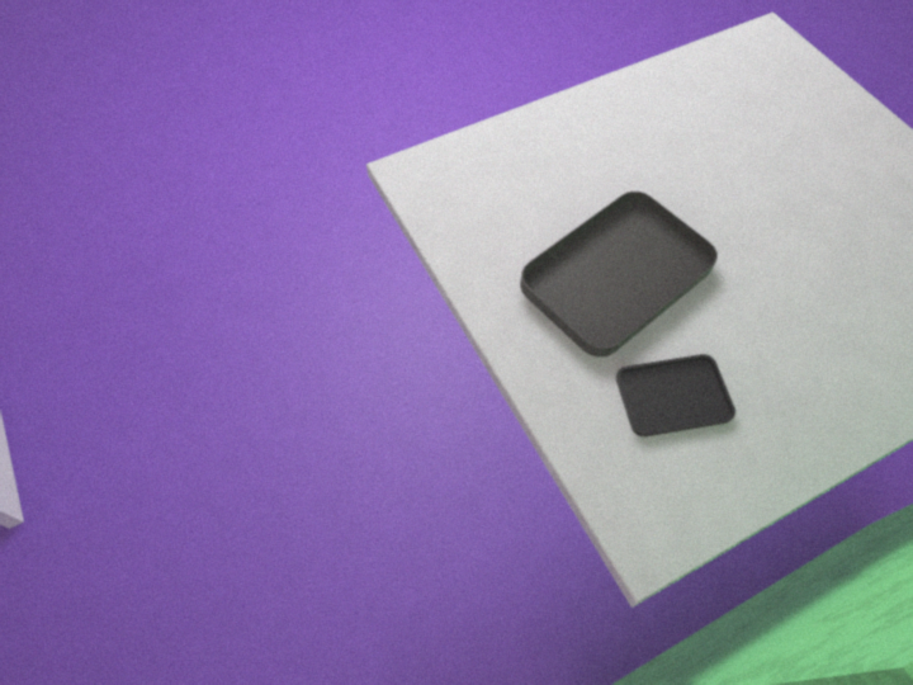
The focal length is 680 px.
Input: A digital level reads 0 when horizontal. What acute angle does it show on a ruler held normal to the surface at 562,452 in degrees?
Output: 90
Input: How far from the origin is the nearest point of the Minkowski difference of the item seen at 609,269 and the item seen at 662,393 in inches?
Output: 1.1
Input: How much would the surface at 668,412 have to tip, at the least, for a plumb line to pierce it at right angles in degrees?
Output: 0
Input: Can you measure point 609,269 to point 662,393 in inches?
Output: 8.5
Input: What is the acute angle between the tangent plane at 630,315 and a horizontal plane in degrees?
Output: 0
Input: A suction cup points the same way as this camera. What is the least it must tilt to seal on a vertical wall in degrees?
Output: 60
